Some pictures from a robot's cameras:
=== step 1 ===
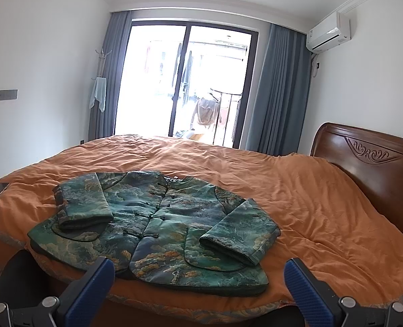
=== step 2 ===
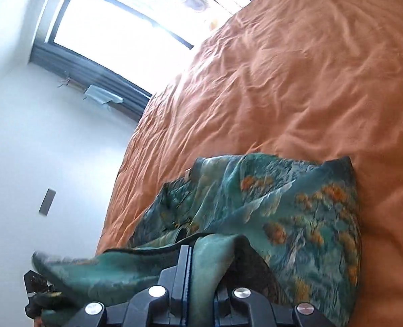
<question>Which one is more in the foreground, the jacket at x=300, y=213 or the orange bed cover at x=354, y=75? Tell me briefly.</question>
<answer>The jacket, it seems.</answer>
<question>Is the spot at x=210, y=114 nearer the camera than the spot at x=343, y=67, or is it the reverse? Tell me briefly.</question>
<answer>The nearer one is the spot at x=343, y=67.</answer>
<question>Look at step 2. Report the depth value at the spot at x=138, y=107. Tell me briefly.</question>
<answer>Looks like 7.9 feet.</answer>
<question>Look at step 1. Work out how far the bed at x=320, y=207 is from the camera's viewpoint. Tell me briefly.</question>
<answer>Looks like 2.9 feet.</answer>
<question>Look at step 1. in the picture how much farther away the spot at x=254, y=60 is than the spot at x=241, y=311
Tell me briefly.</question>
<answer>By about 7.6 feet.</answer>
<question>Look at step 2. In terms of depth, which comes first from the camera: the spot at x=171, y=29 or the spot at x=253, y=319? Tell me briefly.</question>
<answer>Going with the spot at x=253, y=319.</answer>
